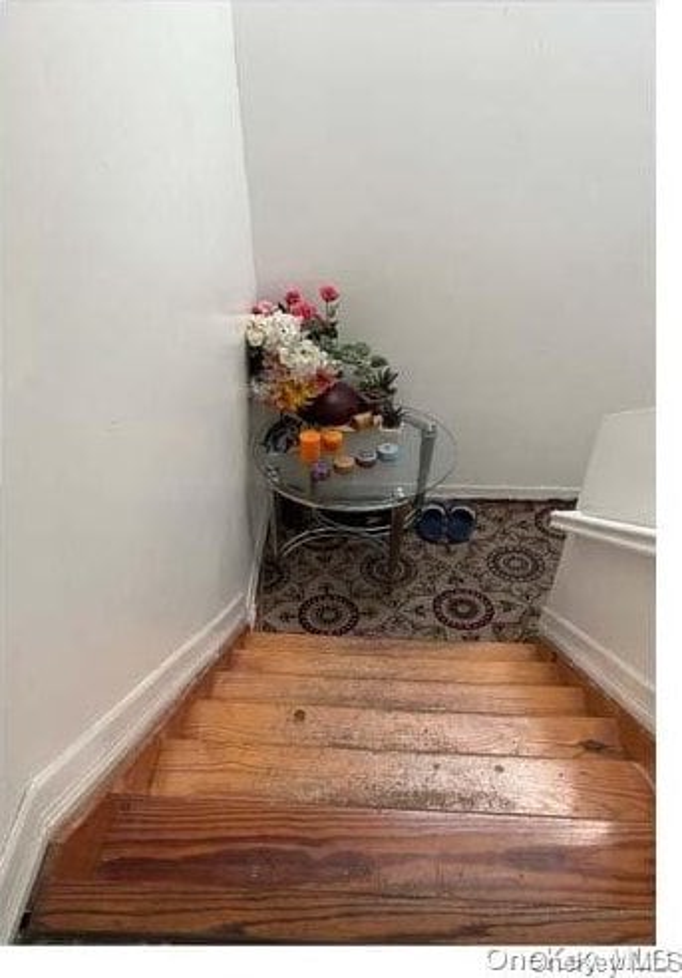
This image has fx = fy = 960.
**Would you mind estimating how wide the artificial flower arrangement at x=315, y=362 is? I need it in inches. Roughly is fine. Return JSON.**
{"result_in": 19}

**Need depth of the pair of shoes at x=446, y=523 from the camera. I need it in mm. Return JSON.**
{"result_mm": 3110}

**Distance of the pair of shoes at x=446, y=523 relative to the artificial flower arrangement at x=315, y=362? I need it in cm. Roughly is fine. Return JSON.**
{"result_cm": 85}

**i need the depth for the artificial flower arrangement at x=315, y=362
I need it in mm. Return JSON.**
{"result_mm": 2501}

